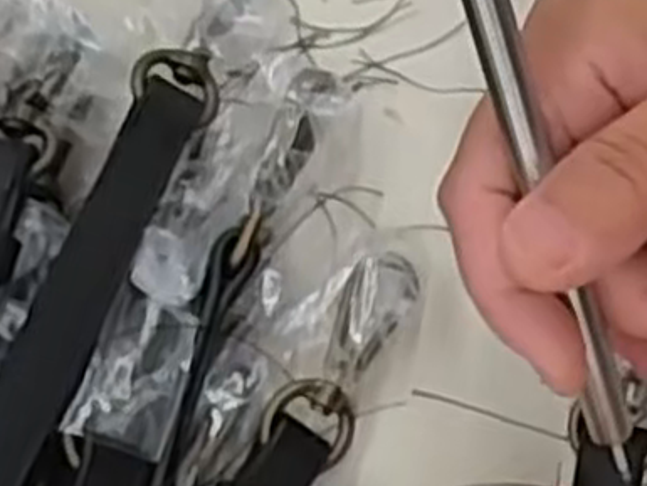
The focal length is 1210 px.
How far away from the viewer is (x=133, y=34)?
332 millimetres

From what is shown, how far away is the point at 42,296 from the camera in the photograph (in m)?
0.30

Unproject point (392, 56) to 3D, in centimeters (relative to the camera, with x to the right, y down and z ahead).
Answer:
(1.9, -5.2, 33.5)

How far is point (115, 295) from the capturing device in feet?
0.98

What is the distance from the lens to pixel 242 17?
0.32m

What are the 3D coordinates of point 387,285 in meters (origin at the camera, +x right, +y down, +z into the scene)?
(0.016, 0.010, 0.302)

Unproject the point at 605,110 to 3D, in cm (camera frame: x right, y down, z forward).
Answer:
(5.6, -2.7, 23.6)

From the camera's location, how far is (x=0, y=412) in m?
0.28

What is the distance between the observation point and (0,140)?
0.31 meters

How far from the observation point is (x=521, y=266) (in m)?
0.23

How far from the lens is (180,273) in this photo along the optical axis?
0.983 ft

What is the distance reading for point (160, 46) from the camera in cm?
32.9
